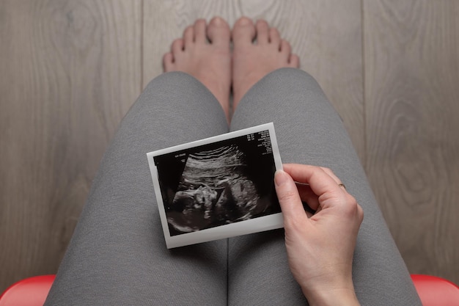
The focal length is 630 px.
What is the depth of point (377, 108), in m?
0.773
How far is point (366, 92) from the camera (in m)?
0.776
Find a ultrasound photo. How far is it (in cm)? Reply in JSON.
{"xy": [216, 182], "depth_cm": 52.9}
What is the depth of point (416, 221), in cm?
75.8
